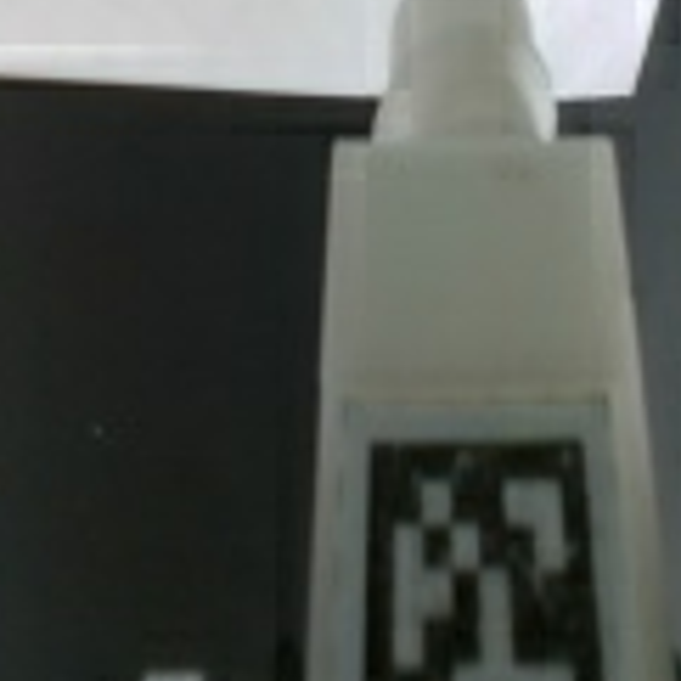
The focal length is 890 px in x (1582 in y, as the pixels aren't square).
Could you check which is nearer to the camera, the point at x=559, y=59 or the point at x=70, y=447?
The point at x=559, y=59
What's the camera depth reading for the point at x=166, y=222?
24.4 centimetres
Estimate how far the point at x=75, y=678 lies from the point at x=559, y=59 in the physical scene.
28.1 centimetres
